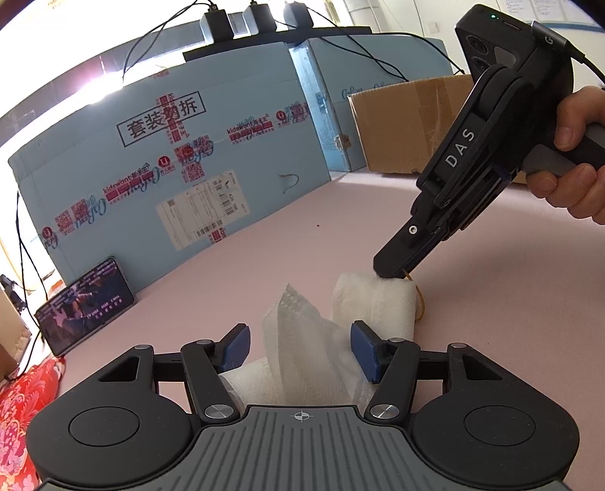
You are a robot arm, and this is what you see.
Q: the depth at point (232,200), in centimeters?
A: Point (232,200) sits about 42.0 centimeters away.
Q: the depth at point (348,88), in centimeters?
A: Point (348,88) sits about 47.2 centimeters away.
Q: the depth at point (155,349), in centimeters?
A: Point (155,349) sits about 23.6 centimeters away.
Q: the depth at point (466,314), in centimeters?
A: Point (466,314) sits about 16.4 centimeters away.
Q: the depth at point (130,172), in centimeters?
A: Point (130,172) sits about 32.3 centimeters away.
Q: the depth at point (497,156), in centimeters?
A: Point (497,156) sits about 11.6 centimeters away.
